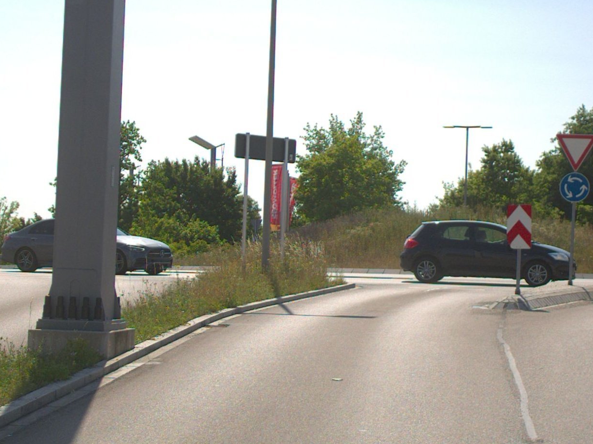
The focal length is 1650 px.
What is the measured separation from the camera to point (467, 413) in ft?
42.3

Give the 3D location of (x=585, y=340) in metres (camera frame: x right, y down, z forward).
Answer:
(3.56, 1.45, 20.38)

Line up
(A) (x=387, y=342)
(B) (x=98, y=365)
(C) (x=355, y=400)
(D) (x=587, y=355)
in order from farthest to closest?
(A) (x=387, y=342)
(D) (x=587, y=355)
(B) (x=98, y=365)
(C) (x=355, y=400)

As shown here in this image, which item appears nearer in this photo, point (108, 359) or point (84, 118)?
point (108, 359)

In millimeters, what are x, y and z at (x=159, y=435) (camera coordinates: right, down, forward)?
(-947, 1472, 11404)

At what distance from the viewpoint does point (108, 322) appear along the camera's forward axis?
16358mm

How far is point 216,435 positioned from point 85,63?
20.4 feet

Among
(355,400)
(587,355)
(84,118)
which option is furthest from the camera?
(587,355)

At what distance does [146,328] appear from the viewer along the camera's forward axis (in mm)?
19005

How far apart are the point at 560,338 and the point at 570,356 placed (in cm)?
237

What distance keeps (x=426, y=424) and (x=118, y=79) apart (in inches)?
235

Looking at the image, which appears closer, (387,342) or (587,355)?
(587,355)

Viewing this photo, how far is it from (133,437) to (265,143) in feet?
74.9

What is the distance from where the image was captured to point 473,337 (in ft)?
66.5

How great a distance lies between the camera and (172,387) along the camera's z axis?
14391 millimetres

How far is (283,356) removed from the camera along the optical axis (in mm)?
17576

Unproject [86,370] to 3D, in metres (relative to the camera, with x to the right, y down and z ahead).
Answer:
(-1.88, 1.32, 14.72)

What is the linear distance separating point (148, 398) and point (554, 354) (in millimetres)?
5998

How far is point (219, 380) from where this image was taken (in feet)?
49.3

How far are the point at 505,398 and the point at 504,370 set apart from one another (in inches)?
90.9

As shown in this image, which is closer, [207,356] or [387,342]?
[207,356]

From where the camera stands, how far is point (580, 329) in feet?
72.7

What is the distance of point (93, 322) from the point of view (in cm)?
1635
